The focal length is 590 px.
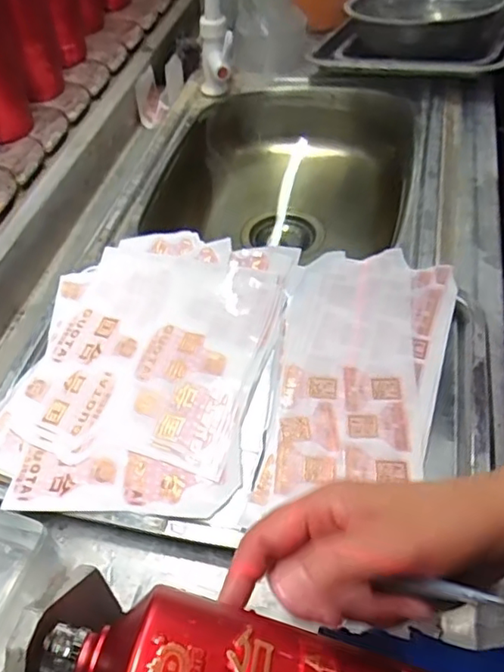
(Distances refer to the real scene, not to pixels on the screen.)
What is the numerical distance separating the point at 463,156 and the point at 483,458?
0.42 m

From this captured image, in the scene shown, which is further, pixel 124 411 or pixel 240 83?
pixel 240 83

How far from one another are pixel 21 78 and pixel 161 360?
481 millimetres

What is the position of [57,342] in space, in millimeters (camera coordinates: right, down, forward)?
(-177, 6, 521)

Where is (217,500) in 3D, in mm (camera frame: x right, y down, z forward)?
(-24, 118, 408)

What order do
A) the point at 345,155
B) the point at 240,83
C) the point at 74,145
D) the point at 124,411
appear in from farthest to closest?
the point at 240,83, the point at 345,155, the point at 74,145, the point at 124,411

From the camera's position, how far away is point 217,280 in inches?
22.53

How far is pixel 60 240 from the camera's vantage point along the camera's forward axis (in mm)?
691

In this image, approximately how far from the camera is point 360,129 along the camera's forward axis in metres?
0.90

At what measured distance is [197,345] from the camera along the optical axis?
0.52m

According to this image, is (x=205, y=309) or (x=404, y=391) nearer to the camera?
(x=404, y=391)

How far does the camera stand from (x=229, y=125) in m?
0.94

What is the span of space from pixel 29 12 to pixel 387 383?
25.85 inches

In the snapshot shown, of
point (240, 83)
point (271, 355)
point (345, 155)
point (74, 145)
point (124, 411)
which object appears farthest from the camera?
point (240, 83)

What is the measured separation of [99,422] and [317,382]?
18.1 cm

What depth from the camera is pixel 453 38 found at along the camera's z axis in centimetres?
86.5

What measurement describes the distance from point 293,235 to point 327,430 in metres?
0.37

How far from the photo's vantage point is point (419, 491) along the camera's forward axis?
27.5 cm

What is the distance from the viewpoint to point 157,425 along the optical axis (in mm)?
457

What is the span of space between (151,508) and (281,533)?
14.3 cm

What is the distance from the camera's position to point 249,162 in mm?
847

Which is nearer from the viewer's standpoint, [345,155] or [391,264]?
[391,264]

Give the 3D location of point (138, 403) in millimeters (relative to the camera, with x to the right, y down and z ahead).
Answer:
(-94, 56, 474)
